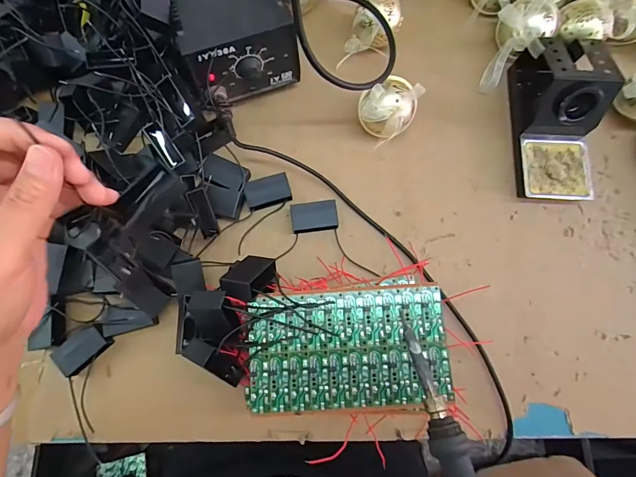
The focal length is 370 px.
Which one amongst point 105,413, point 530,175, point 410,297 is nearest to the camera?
point 410,297

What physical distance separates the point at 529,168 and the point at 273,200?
10.80 inches

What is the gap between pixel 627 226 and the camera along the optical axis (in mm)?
404

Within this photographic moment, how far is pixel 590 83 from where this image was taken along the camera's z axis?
1.161 feet

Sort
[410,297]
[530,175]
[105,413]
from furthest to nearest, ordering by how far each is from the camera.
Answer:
[530,175]
[105,413]
[410,297]

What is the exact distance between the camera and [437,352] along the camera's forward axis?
296 millimetres

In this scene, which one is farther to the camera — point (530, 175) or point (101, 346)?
point (530, 175)

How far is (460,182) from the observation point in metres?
0.41

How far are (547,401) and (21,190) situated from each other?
450 mm

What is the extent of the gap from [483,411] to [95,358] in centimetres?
37.9

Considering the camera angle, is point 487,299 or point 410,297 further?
point 487,299

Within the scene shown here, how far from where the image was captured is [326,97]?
424 mm

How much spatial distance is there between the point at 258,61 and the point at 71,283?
291 millimetres

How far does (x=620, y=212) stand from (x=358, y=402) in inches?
13.86

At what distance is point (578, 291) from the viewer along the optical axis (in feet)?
1.25

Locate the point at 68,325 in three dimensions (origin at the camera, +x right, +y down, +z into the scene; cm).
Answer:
(-25.0, 8.7, 35.5)

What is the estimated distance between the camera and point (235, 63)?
367 mm

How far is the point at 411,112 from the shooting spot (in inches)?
15.48

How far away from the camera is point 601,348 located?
37.4 centimetres

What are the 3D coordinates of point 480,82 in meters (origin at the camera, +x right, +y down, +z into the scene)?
(0.189, -0.182, 0.434)

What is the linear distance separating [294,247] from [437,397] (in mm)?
208

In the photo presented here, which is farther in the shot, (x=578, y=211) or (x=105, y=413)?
(x=578, y=211)

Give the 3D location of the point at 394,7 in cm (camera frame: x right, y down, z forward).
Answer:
(8.3, -25.4, 40.4)
